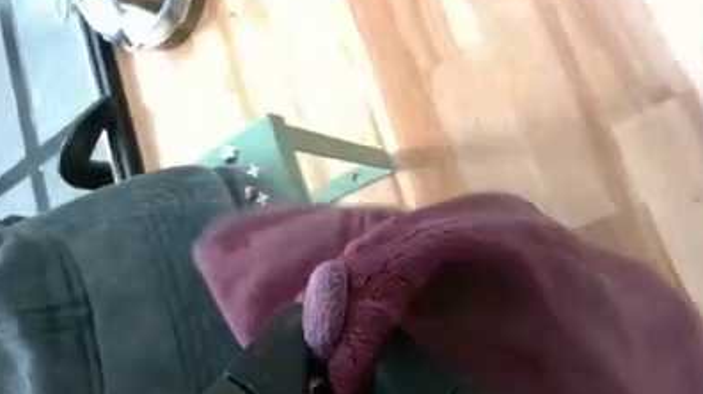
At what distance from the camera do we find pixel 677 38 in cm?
35.0

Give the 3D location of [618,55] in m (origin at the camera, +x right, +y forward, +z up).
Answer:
(0.154, 0.363, 0.081)

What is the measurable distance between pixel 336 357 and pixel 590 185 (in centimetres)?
31.2

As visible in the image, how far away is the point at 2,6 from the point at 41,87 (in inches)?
19.26

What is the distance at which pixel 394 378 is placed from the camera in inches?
2.94

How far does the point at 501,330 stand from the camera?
118 mm

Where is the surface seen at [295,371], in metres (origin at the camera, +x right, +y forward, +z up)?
(-0.008, 0.075, -0.023)

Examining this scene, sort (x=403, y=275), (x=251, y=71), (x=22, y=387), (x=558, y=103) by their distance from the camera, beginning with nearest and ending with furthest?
(x=403, y=275)
(x=22, y=387)
(x=558, y=103)
(x=251, y=71)

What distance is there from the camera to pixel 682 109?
34.5 cm

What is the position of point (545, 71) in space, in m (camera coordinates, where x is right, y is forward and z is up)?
(0.119, 0.381, 0.077)

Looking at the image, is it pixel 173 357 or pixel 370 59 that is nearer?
pixel 173 357

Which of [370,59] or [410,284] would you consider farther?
[370,59]

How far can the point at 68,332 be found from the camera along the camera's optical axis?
0.216 metres

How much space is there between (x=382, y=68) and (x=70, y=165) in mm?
321

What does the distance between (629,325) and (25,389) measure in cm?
21.1

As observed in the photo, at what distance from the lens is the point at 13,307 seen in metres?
0.214

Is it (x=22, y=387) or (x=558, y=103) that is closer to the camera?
(x=22, y=387)

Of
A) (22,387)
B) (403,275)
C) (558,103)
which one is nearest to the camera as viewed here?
(403,275)

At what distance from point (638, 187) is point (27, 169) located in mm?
2214

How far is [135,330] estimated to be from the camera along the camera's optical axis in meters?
0.220

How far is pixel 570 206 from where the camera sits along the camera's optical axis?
14.38 inches

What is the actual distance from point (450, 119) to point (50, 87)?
6.702 ft

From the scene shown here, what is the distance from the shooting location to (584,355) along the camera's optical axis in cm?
12.5
